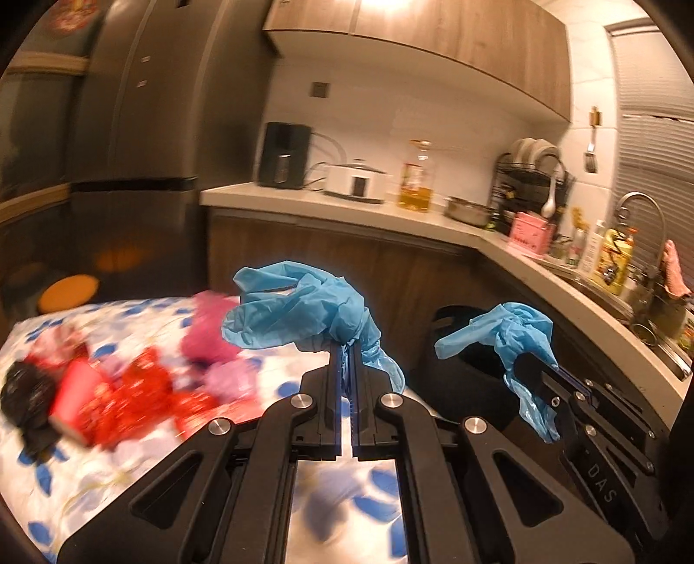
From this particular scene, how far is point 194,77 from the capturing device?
0.521 metres

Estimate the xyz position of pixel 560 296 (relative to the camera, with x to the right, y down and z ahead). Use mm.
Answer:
(467, 27, 444)

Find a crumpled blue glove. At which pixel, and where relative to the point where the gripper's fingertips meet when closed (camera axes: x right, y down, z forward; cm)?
[299,313], offset (-2.0, -2.2, -1.3)

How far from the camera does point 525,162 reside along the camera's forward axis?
99.0cm

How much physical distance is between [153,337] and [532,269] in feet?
2.659

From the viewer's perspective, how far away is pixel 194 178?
2.352ft

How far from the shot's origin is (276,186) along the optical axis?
41.56 inches

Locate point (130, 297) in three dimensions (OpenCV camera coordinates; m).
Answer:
(-0.847, 0.054, 0.809)

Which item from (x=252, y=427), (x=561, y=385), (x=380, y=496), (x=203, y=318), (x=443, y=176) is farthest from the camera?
(x=443, y=176)

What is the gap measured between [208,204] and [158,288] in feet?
1.159

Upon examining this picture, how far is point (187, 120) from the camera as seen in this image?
580 millimetres

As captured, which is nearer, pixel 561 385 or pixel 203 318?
pixel 561 385

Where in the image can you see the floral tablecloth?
[52, 469]

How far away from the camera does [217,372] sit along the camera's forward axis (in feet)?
0.852

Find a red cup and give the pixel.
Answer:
(72,399)

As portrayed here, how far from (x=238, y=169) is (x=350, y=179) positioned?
502mm

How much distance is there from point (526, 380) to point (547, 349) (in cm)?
2.2

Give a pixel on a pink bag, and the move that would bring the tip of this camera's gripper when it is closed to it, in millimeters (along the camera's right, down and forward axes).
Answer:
(208, 334), offset (-147, 20, 129)

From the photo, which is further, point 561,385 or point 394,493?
point 394,493

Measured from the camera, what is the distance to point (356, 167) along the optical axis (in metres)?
1.034

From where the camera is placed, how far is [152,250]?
29.15 inches

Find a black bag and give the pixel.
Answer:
[22,391]
